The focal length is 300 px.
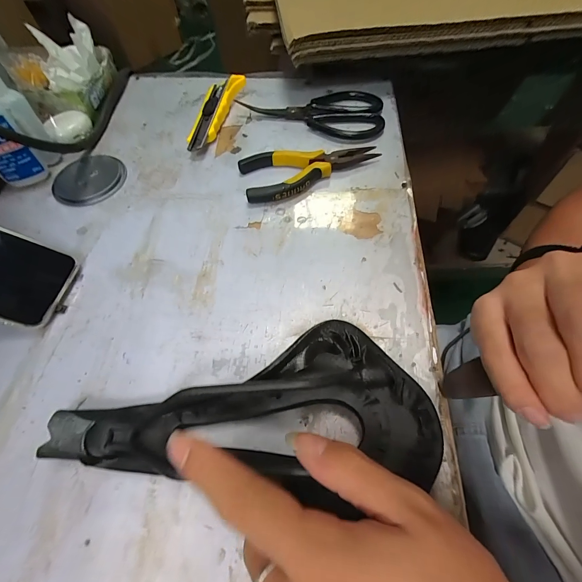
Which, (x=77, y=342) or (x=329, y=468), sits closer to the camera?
(x=329, y=468)

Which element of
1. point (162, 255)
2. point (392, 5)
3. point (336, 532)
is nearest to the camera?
point (336, 532)

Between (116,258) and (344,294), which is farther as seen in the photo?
(116,258)

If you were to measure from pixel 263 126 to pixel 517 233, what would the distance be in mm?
1119

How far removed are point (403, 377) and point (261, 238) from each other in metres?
0.180

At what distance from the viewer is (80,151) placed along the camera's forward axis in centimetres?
36.9

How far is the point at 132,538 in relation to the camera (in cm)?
18.8

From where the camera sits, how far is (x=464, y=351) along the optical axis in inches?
16.25

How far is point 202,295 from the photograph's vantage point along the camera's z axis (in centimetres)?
27.1

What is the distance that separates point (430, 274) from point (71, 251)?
3.514ft

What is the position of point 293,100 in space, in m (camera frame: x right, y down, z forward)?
(0.004, -0.265, 0.417)

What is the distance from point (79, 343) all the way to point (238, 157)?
0.265m

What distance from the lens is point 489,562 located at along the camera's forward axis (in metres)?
0.124

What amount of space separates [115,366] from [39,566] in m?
0.123

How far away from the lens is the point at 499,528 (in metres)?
0.273

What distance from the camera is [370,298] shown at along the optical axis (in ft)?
0.855

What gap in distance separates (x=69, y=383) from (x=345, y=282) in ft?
0.792

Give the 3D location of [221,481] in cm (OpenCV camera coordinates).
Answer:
(-3.2, 8.8, 13.8)

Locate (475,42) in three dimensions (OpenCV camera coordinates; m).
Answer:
(0.232, -0.313, 0.376)

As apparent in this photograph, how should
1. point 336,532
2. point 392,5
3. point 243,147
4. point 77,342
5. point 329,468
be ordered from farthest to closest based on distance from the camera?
point 392,5, point 243,147, point 77,342, point 329,468, point 336,532

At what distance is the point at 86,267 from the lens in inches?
11.47

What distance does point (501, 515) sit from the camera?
0.276 metres

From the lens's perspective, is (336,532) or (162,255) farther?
(162,255)
